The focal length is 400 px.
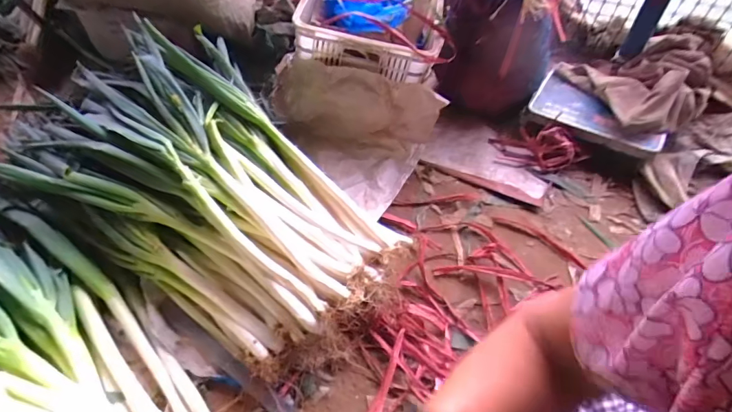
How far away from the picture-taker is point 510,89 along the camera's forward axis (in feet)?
3.715

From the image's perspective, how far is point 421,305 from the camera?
2.681 ft

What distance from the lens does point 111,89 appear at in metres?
0.856

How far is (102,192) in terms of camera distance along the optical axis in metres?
0.754

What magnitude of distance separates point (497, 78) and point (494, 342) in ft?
3.024

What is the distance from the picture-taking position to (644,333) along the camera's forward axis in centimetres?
21.7

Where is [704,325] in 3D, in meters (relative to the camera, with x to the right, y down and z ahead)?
(0.144, 0.051, 0.183)

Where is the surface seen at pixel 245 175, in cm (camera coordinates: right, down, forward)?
(-24.2, -6.1, 77.9)

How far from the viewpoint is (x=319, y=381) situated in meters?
0.736

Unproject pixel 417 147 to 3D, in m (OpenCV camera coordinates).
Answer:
(0.129, -0.152, 1.027)

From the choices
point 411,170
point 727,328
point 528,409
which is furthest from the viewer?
point 411,170

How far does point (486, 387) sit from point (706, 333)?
0.157 m

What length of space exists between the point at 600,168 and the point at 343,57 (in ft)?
2.351

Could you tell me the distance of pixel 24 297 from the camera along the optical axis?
0.644m

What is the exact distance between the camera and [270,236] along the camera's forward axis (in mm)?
741

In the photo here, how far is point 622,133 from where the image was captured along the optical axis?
3.379ft

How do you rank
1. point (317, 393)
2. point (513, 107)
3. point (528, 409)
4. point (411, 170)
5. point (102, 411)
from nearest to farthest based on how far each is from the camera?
point (528, 409)
point (102, 411)
point (317, 393)
point (411, 170)
point (513, 107)

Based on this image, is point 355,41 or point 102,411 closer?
point 102,411

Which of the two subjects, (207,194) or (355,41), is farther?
(355,41)

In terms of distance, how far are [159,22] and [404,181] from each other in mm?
837

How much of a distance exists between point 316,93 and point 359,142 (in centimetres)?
17.2

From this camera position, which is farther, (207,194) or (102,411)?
(207,194)

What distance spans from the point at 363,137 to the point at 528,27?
468 mm
